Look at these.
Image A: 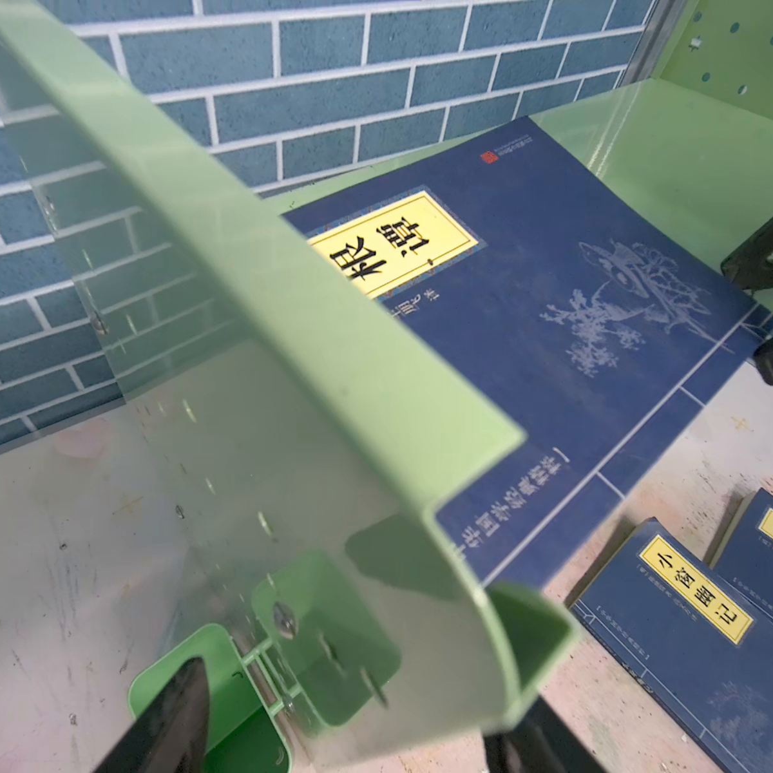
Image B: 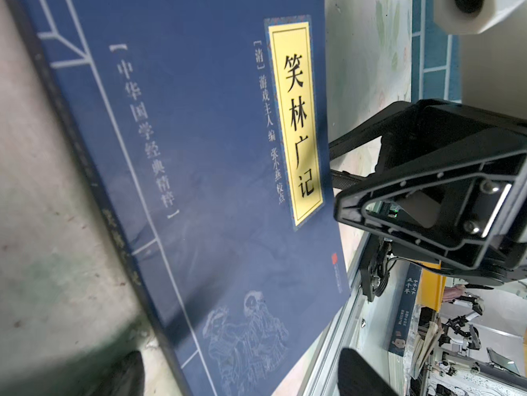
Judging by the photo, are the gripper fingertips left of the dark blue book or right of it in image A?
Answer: Left
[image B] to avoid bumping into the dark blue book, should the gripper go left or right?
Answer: Right
